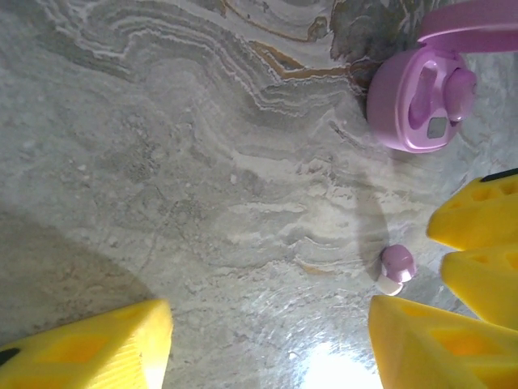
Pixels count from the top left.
Prompt: Assuming the fingertips can cover 6.4 cm in a straight line, is the lid at pixel x=477, y=26 too far for them to reach?
[a] Yes
[b] No
Response: a

Prompt: Which way must the pink charging case at pixel x=422, y=91 move to be centred horizontally in the photo, right or left?
[a] left
[b] right
Response: a

Prompt: If the goal is to close the gap to the pink charging case at pixel x=422, y=91, should the gripper travel up or down in the image?
[a] up
[b] down
Response: a

Prompt: Would moving the gripper ahead by 14 cm leave its fingertips short of the pink charging case at pixel x=422, y=91?
[a] No
[b] Yes
Response: a

